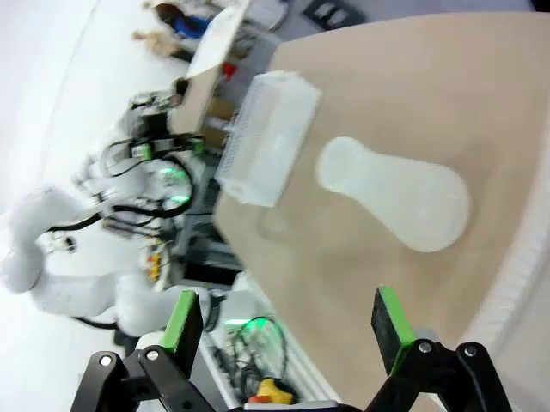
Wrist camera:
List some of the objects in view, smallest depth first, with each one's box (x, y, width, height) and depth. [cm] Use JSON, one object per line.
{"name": "white plastic bottle", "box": [316, 137, 154, 115], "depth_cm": 28.7}
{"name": "white plastic basket", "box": [216, 71, 105, 136], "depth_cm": 58.5}
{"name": "red object", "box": [248, 396, 24, 7], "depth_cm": 61.3}

